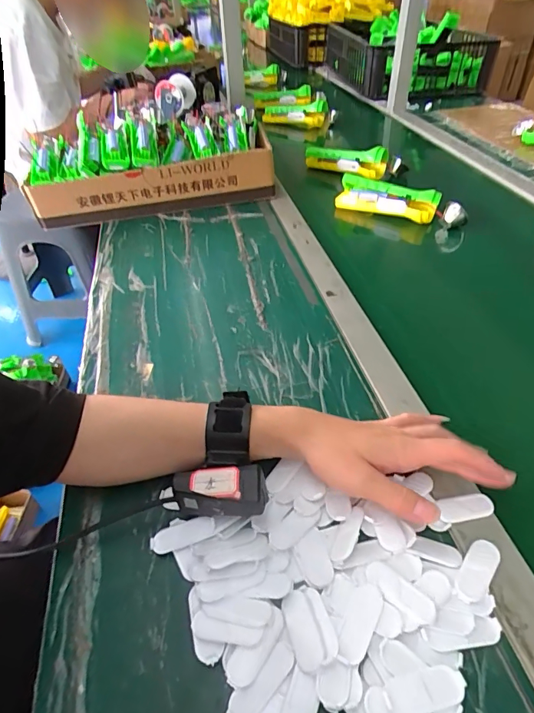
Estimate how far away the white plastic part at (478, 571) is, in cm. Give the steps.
Edges: (489, 542), (465, 601)
True size ≈ 4.5 cm
Size in pixels = sqrt((489 - 465)^2 + (601 - 542)^2) = 64 px
Focal length ≈ 430 px
Distance = focal length * true size / size in pixels = 430 * 4.5 / 64 = 30.2 cm
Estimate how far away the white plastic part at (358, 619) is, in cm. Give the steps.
Edges: (372, 585), (346, 663)
True size ≈ 5.3 cm
Size in pixels = sqrt((372 - 346)^2 + (663 - 585)^2) = 82 px
Distance = focal length * true size / size in pixels = 430 * 5.3 / 82 = 27.8 cm
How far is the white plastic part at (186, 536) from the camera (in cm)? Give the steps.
Edges: (150, 546), (215, 522)
True size ≈ 5.4 cm
Size in pixels = sqrt((215 - 150)^2 + (546 - 522)^2) = 69 px
Distance = focal length * true size / size in pixels = 430 * 5.4 / 69 = 33.7 cm
